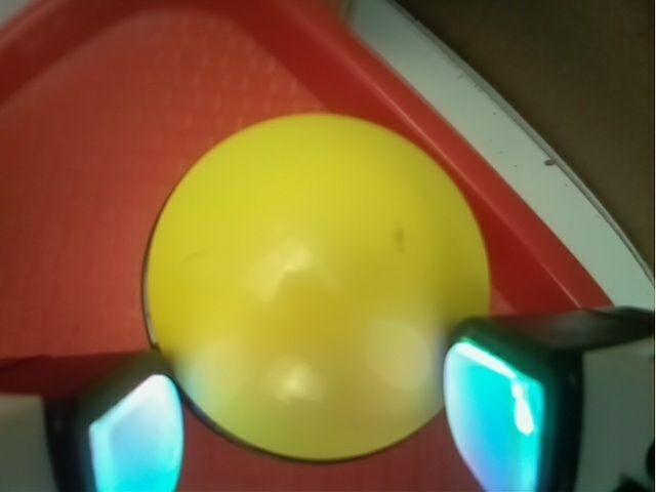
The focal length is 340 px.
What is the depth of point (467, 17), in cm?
11.7
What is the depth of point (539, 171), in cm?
12.3
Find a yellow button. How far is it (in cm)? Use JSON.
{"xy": [318, 260], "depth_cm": 6.1}
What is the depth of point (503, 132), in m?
0.12
